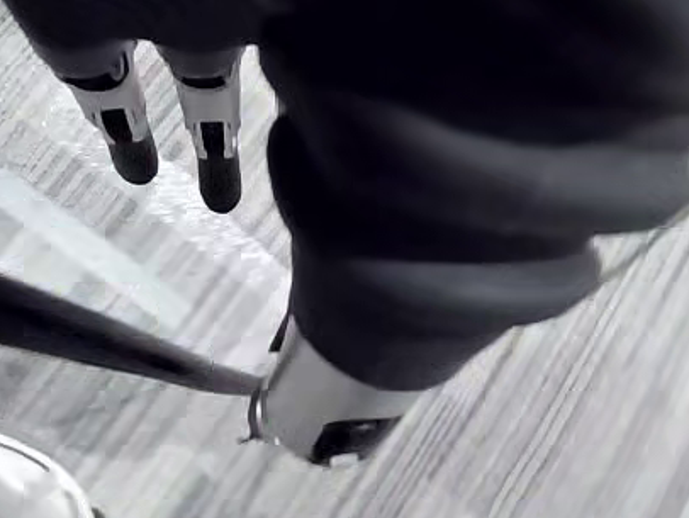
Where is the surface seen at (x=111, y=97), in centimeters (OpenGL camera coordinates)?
(-6.9, 4.8, -14.6)

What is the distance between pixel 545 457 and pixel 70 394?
49.4cm

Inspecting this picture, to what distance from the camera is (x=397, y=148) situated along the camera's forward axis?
0.199ft

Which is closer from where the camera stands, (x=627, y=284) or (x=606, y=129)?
(x=606, y=129)

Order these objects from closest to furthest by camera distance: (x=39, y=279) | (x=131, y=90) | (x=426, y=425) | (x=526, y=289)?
(x=526, y=289)
(x=131, y=90)
(x=39, y=279)
(x=426, y=425)

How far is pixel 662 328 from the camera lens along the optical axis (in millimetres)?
654

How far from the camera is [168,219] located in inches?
19.33

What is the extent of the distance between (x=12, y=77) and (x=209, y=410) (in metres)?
0.370

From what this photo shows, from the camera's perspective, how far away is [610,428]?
2.007 feet

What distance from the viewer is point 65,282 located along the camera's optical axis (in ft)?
1.480

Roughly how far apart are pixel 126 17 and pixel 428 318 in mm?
71

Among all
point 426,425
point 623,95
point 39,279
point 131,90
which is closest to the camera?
point 623,95

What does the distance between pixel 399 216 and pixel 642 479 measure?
69.0 centimetres

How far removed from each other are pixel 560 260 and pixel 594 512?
63.3 cm

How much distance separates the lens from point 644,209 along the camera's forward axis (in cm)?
6.9

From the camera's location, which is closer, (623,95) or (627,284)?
(623,95)

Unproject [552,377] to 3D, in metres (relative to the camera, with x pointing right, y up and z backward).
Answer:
(0.227, -0.132, -0.597)

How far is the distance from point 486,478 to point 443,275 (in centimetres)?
55.2

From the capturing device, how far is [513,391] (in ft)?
1.897

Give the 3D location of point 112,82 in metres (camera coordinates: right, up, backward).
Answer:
(-0.065, 0.050, -0.140)

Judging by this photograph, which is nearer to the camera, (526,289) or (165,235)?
(526,289)

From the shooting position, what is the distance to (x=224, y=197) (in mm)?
206

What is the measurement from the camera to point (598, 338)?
0.623 meters
